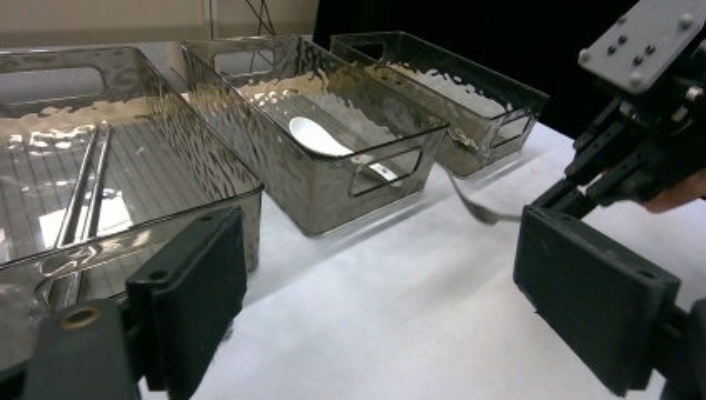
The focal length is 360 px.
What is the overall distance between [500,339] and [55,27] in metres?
0.862

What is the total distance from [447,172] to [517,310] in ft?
0.595

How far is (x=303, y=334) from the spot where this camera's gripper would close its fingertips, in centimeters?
14.9

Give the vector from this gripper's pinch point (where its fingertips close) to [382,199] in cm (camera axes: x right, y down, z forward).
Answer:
(1.7, -0.8, 22.1)

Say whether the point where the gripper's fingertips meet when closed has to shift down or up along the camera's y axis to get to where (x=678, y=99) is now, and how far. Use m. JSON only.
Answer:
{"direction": "up", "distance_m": 0.062}

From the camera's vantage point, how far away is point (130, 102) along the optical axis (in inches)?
14.95

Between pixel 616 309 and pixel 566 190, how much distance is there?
0.232 metres

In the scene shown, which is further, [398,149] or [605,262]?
[398,149]

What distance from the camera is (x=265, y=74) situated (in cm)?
47.6

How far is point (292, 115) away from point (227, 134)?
4.42 inches

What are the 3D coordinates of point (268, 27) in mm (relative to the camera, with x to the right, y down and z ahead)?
(-216, -443, 923)

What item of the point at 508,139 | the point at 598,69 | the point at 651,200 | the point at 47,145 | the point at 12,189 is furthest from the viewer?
the point at 508,139

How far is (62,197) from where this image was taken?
0.933ft

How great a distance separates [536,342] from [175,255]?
10.45 inches

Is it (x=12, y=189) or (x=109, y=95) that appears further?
(x=109, y=95)

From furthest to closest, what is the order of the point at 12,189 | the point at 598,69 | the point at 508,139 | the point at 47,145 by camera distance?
the point at 508,139 → the point at 47,145 → the point at 12,189 → the point at 598,69

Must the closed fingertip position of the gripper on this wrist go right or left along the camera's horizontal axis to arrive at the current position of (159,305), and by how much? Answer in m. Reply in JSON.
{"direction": "left", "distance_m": 0.043}

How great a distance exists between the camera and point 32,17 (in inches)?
24.65

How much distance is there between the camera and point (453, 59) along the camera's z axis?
21.05 inches

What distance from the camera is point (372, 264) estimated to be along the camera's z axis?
0.289 meters

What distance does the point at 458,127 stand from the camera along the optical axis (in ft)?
1.274

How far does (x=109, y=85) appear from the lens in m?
0.360

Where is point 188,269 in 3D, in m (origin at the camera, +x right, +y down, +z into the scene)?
(-0.032, 0.013, 0.069)

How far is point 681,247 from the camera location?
38.1cm

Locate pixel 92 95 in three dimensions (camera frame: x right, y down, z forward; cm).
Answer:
(-26.0, -10.4, 35.7)

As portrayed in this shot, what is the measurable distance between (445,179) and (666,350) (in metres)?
0.348

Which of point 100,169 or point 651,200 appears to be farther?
point 100,169
